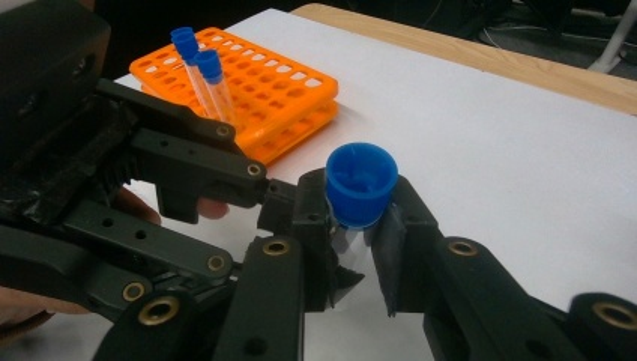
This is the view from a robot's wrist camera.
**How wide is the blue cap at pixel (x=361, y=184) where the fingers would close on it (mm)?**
17 millimetres

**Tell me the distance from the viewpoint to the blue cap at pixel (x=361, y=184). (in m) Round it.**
0.10 metres

